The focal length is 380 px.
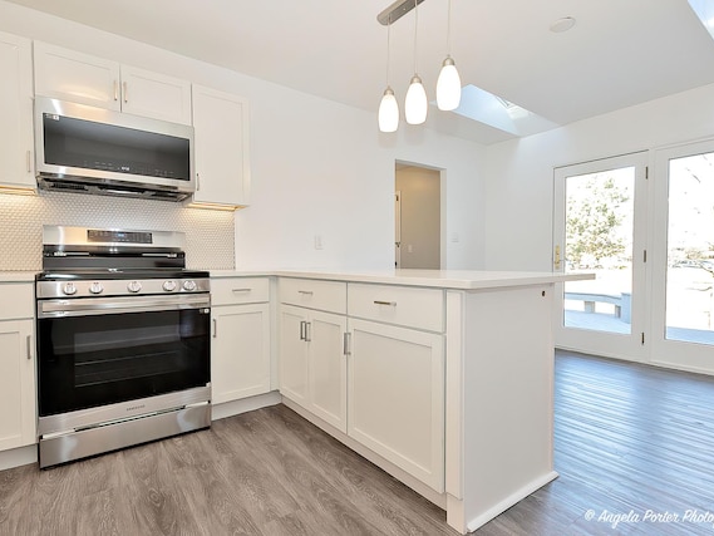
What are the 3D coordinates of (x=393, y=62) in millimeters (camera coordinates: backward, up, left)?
(-2860, 1536, -274)

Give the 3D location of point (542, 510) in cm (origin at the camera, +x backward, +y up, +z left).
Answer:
(-153, -98, -75)

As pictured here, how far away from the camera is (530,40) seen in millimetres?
2585

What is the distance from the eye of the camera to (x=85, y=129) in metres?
2.13

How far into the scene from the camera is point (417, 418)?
1575 millimetres

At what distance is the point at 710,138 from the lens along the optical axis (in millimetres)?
3301

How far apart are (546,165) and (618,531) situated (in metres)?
4.03

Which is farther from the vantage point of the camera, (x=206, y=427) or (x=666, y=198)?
(x=666, y=198)

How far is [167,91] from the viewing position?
7.95 feet

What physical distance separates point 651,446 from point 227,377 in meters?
2.47

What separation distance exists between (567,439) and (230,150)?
278 centimetres

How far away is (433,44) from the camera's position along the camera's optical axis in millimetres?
2609

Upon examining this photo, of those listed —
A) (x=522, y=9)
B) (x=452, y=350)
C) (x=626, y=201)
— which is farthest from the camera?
(x=626, y=201)

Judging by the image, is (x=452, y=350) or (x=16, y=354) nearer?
(x=452, y=350)

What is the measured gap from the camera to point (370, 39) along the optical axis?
256cm

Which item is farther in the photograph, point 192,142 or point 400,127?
point 400,127

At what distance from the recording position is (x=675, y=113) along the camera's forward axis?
11.4 feet

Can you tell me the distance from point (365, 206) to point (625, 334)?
2974mm

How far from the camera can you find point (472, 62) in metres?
2.86

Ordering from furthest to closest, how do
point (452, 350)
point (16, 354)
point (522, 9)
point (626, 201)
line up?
1. point (626, 201)
2. point (522, 9)
3. point (16, 354)
4. point (452, 350)

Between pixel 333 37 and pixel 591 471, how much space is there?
2.89m

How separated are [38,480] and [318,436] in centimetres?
132

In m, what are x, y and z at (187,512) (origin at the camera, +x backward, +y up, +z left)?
(-1.56, -0.99, 0.68)
